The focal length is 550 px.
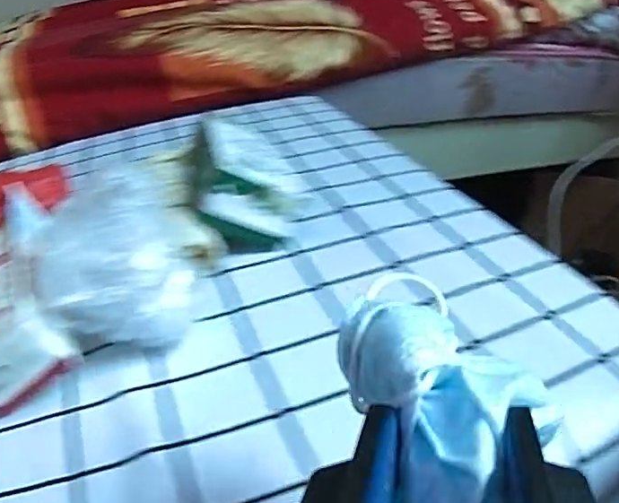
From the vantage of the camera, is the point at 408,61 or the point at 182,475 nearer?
the point at 182,475

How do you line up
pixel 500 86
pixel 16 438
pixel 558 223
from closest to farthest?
pixel 16 438 → pixel 500 86 → pixel 558 223

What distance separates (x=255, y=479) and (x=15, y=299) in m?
0.131

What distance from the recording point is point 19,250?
24.0cm

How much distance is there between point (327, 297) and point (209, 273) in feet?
0.246

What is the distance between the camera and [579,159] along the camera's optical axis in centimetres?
92.0

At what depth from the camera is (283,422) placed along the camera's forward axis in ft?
0.692

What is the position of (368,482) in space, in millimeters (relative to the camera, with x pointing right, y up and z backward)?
(9, -40, -90)

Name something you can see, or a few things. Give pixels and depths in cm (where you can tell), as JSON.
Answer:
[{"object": "bed", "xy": [283, 40], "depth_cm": 64.3}, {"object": "clear plastic bag", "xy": [112, 273]}, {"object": "crumpled light-blue face mask", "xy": [440, 391], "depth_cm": 11.5}, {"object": "checked table", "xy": [193, 481], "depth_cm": 18.9}, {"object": "green-white box", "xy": [238, 193], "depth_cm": 30.4}]

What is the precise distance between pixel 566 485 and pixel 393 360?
0.167 feet

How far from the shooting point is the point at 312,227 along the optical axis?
1.148ft

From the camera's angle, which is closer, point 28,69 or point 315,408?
point 315,408

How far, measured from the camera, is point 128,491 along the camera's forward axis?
18.7cm

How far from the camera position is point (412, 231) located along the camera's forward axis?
333 mm

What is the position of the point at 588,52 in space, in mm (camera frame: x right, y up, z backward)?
(454, 351, -803)

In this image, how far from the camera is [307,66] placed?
0.647 metres

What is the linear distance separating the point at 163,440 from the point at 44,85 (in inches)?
20.16

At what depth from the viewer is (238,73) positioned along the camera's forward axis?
0.619 m
